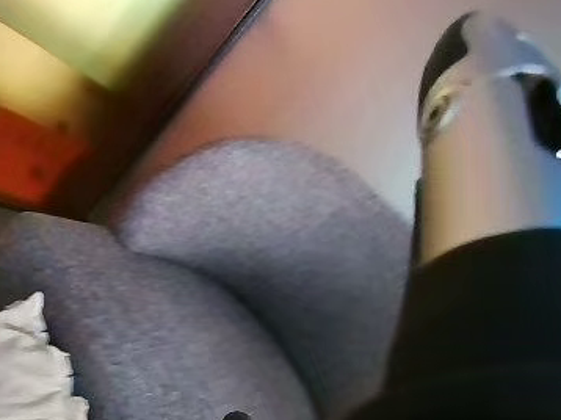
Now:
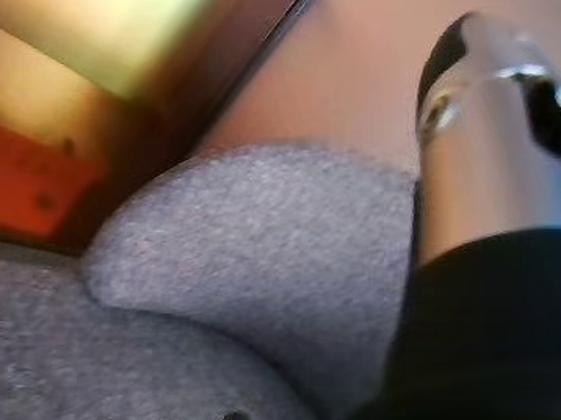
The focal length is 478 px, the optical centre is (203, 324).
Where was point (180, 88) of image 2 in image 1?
[153, 80]
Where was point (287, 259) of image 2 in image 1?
[251, 219]
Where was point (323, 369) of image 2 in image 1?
[275, 301]
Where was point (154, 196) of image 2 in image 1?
[165, 174]
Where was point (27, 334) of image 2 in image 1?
[96, 265]
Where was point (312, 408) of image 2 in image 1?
[268, 330]
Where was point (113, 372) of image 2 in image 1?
[148, 292]
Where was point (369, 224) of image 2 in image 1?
[306, 194]
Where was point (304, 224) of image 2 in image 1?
[264, 194]
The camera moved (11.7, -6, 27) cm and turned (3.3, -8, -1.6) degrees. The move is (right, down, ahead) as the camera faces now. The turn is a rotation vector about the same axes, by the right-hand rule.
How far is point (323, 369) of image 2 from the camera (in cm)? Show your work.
Same point in image 1: (275, 301)
Lens distortion: small
With the camera's turn undone = (275, 301) rotated by (-3.3, 8, 1.6) degrees = (345, 331)
Parallax in y = 331 − 369 = -38 px
Pixels from centre = 331 − 324 = 7 px
Depth = (focal length × move down − pixels from centre × move ahead) / parallax = (478 × (-6) − 7 × 27) / (-38) = (-2868 − 189) / (-38) = -3057 / (-38) = 80.4 cm
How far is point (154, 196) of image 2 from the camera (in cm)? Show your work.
Same point in image 1: (165, 174)
Lens distortion: small
With the camera's turn undone = (165, 174) rotated by (-3.3, 8, 1.6) degrees = (236, 204)
Parallax in x = 236 − 154 = 82 px
Pixels from centre = 236 − 203 = 33 px
Depth = (focal length × move right − pixels from centre × move ahead) / parallax = (478 × 11.7 − 33 × 27) / 82 = (5592.6 − 891) / 82 = 4701.6 / 82 = 57.3 cm
